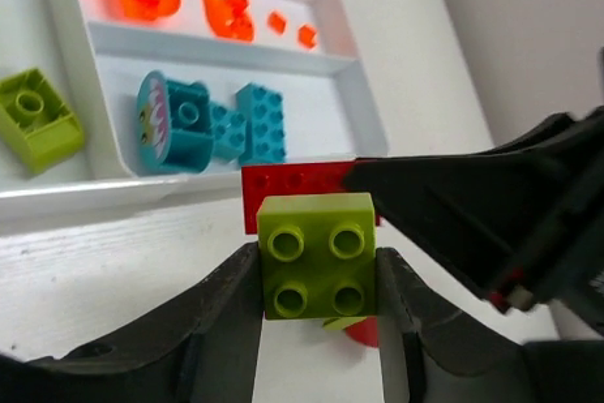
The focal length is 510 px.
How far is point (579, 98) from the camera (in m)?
0.702
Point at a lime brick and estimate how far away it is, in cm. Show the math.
Position in the image: (315, 236)
Endpoints: (314, 195), (320, 317)
Apparent size = √((320 − 314)² + (317 − 195)²) = 122 px
Actual size ≈ 3.4 cm
Distance from the camera = focal length × actual size / apparent size = 510 × 3.4 / 122 = 14.2 cm
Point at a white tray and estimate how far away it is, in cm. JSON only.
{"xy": [54, 28], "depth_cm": 31.0}
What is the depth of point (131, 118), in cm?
33.1
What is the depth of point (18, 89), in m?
0.277
